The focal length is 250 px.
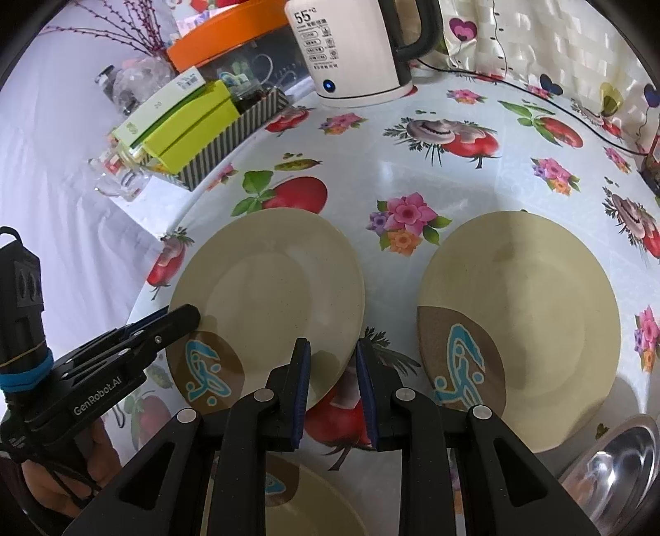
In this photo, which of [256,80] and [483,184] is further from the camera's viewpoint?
[256,80]

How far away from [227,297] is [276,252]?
4.6 cm

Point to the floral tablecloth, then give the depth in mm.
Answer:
(412,165), 201 mm

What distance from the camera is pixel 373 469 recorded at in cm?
11.3

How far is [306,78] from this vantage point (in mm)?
399

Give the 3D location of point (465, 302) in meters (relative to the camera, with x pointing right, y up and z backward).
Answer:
(0.077, -0.012, -0.128)

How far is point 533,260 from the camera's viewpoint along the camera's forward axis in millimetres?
124

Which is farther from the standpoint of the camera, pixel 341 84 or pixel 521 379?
pixel 341 84

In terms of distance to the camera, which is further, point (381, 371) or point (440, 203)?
point (440, 203)

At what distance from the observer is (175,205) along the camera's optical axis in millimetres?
307

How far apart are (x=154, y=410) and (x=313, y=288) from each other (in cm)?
19.4

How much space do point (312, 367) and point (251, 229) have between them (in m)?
0.103

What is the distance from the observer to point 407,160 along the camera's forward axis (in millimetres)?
204

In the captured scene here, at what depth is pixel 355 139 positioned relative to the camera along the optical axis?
24.1 cm

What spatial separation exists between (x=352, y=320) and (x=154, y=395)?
0.664ft

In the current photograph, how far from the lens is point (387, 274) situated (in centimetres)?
16.4

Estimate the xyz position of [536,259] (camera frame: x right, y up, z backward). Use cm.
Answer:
(13.3, 1.3, -12.4)

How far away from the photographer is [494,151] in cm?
18.3
